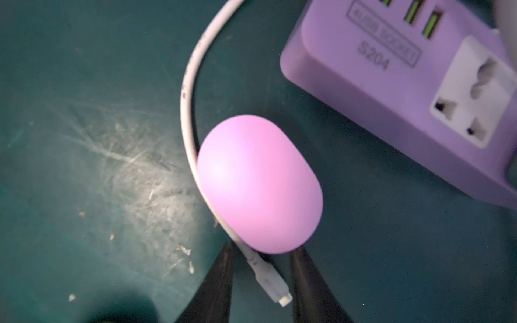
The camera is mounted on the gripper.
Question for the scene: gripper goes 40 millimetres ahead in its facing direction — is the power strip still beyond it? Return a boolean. False
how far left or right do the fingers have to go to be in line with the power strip Best guess: 61 millimetres to the right.
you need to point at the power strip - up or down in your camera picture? Shift up, then it points at the power strip.
